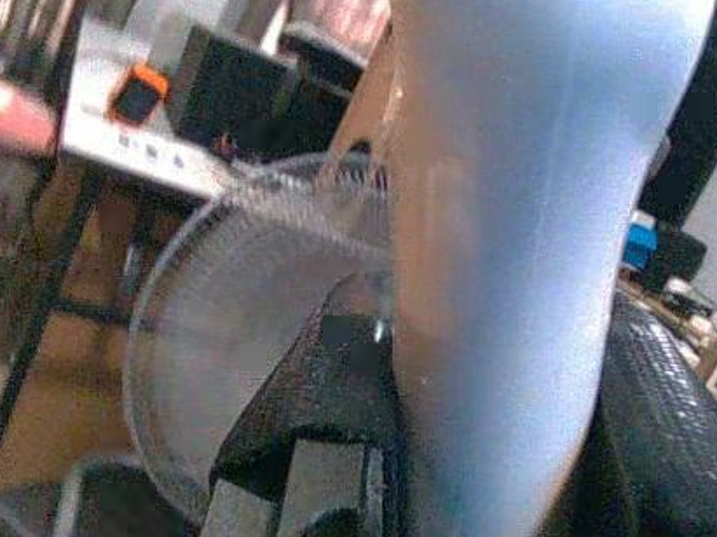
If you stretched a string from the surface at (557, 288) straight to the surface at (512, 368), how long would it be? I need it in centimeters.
Around 0.8 cm.
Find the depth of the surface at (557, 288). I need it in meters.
Close to 0.060 m.
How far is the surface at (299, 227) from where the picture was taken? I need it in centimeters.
It's roughly 79.7 cm from the lens.
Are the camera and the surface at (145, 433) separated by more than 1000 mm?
nope
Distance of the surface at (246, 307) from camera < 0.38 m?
nope
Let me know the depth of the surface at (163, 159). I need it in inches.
Maybe 39.4 in.
